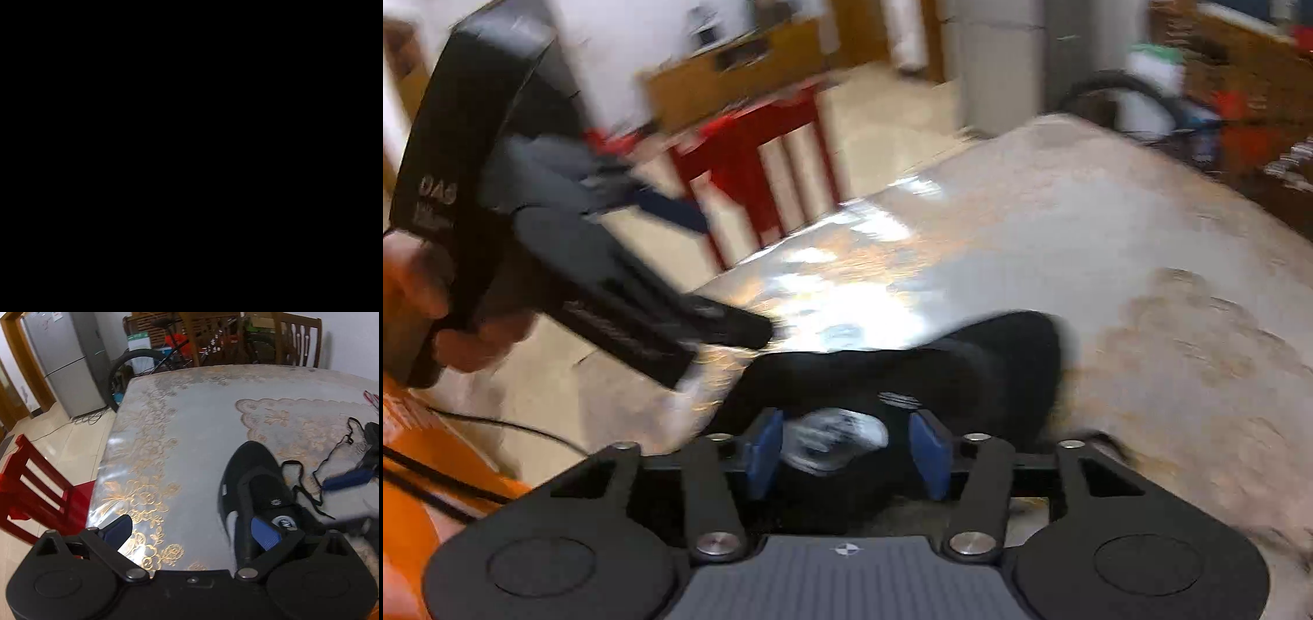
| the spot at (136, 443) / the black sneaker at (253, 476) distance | 27 cm. |
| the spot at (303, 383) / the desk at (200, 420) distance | 40 cm. |
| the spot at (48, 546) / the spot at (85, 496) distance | 81 cm. |
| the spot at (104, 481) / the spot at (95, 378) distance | 178 cm. |
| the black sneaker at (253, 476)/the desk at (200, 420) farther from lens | The desk. |
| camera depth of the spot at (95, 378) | 164 cm. |
